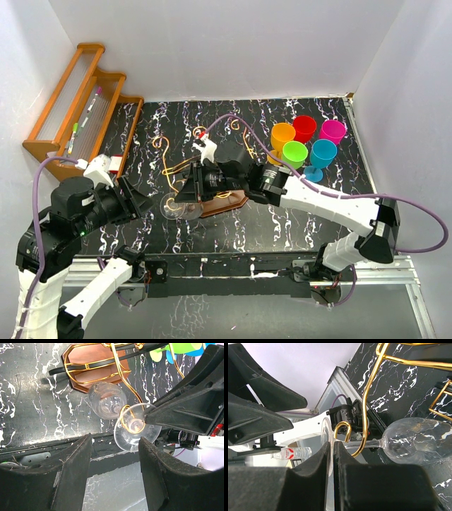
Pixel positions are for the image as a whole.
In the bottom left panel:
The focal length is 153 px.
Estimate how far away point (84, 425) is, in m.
0.452
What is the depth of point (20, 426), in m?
0.358
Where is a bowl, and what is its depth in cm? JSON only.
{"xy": [108, 400], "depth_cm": 26.2}
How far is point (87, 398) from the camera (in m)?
0.453
